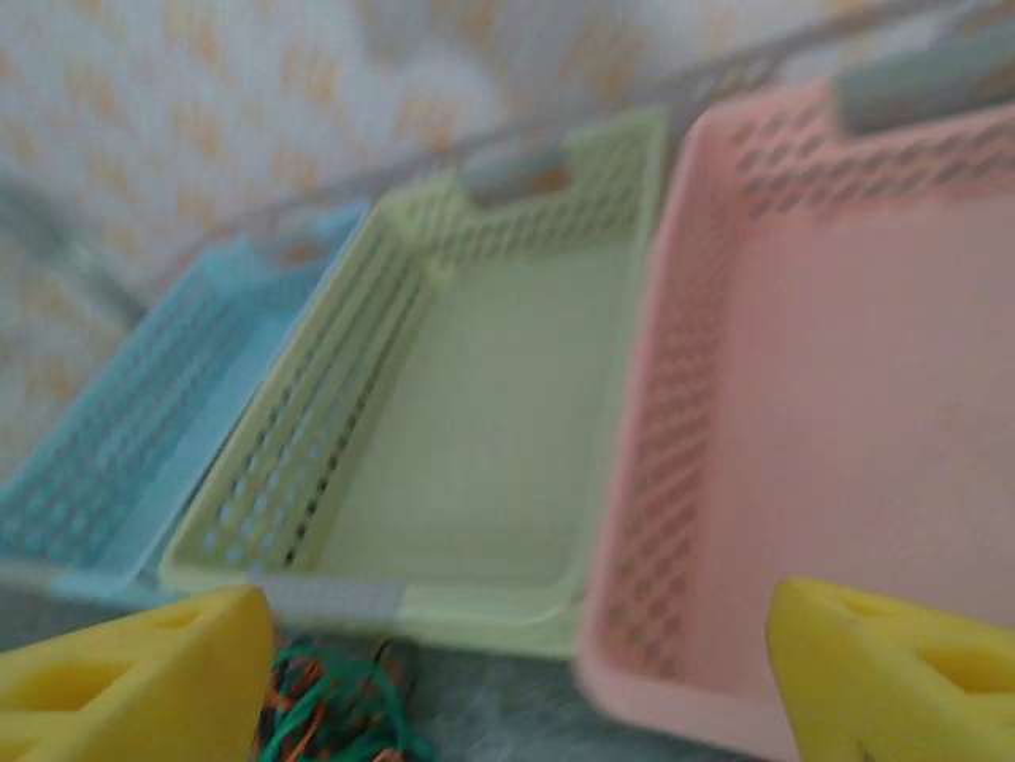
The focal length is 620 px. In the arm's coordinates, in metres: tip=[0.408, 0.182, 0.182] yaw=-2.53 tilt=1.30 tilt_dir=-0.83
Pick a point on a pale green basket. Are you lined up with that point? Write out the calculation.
Pale green basket: at (406, 480)
Going straight down, the gripper lands: below the picture
Error right in the picture ≈ -0.143 m
Error up in the picture ≈ 0.178 m
Picture right, in the arm's axes = (cos(yaw), sin(yaw)) = (cos(-2.53), sin(-2.53)) = (-0.819, -0.574)
Picture up, in the arm's axes = (-sin(yaw), cos(yaw)) = (0.574, -0.819)
Move = error right * picture right + error up * picture up = -0.143 * (-0.819, -0.574) + 0.178 * (0.574, -0.819) = (0.219, -0.064) m
New position = tip + move = (0.408, 0.182) + (0.219, -0.064) = (0.627, 0.118) m
Distance to move = sqrt(0.219^2 + (-0.064)^2) = 0.228 m
Lined up (within 0.02 m)? 0.228 >= 0.02, so no
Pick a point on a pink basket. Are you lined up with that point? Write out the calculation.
Pink basket: at (819, 419)
Going straight down, the gripper lands: below the picture
Error right in the picture ≈ 0.073 m
Error up in the picture ≈ 0.139 m
Picture right, in the arm's axes = (cos(yaw), sin(yaw)) = (cos(-2.53), sin(-2.53)) = (-0.819, -0.574)
Picture up, in the arm's axes = (-sin(yaw), cos(yaw)) = (0.574, -0.819)
Move = error right * picture right + error up * picture up = 0.073 * (-0.819, -0.574) + 0.139 * (0.574, -0.819) = (0.020, -0.156) m
New position = tip + move = (0.408, 0.182) + (0.020, -0.156) = (0.428, 0.026) m
Distance to move = sqrt(0.020^2 + (-0.156)^2) = 0.157 m
Lined up (within 0.02 m)? 0.157 >= 0.02, so no
